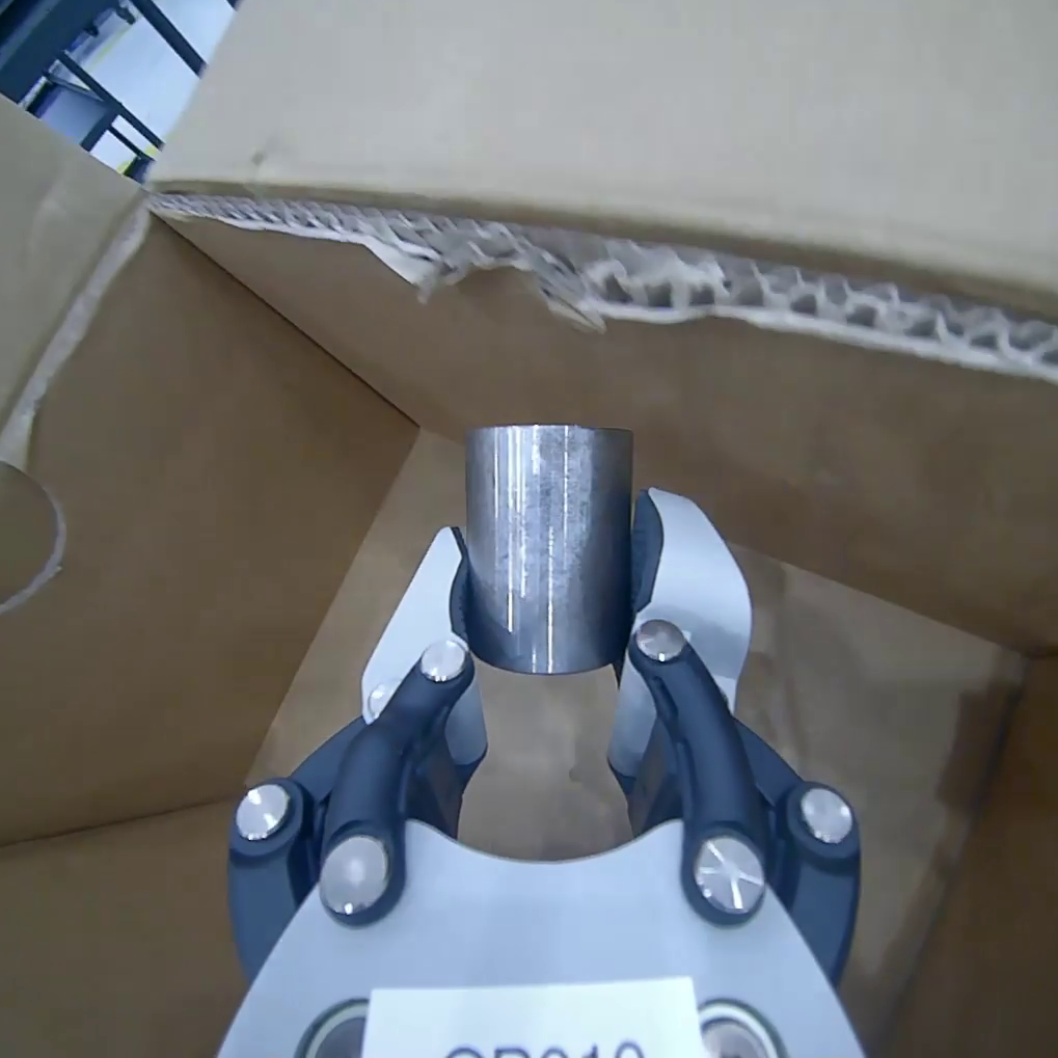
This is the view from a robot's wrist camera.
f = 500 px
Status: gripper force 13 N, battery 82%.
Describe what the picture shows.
A two-fingered robot gripper holds a shiny metal cylinder inside an open cardboard box with torn edges.

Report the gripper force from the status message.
13 N

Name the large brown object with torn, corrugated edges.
A cardboard box

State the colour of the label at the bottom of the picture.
White

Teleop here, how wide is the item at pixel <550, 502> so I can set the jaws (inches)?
roughly 1.4 inches

